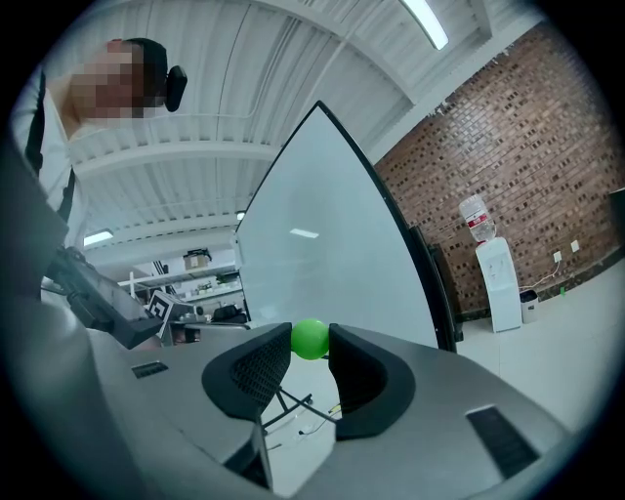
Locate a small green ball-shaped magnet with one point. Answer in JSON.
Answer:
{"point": [311, 339]}
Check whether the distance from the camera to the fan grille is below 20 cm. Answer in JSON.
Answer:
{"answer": null}
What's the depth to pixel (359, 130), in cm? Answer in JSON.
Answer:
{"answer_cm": 176.1}
